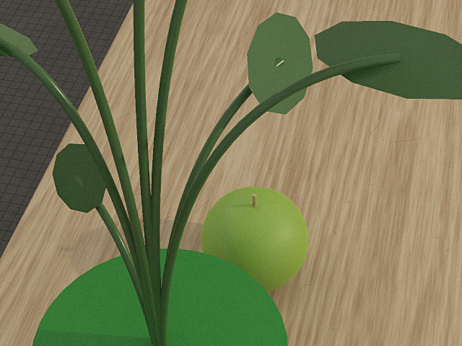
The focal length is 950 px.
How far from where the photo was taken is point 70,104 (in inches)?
14.21

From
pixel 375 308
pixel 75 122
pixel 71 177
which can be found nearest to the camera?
pixel 75 122

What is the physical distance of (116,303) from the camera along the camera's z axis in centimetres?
47.6

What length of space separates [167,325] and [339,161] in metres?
0.27

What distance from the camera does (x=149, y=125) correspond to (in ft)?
2.40

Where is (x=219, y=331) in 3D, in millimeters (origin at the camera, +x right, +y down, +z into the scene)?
(-6, 77, 463)

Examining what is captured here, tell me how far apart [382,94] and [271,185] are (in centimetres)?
13.4

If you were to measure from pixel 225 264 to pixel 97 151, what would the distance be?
141 millimetres

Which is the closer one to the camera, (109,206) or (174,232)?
(174,232)

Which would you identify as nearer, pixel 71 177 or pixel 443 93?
pixel 443 93

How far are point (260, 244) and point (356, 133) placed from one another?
18.0cm

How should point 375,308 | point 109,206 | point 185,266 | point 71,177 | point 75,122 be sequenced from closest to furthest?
1. point 75,122
2. point 71,177
3. point 185,266
4. point 375,308
5. point 109,206

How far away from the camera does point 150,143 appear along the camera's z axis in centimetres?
71.7

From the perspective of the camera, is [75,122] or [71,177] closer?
[75,122]

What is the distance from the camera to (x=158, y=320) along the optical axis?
0.44 m

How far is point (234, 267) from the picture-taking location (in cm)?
49.1

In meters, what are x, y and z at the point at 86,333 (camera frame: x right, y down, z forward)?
(-0.070, 0.078, 0.464)

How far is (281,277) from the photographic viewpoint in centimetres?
58.8

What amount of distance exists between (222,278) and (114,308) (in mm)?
57

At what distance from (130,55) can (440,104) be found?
0.26m

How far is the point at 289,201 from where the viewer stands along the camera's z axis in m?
0.60

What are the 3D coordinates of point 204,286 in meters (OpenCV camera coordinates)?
(-0.013, 0.057, 0.482)

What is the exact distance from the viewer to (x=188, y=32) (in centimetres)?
81.1
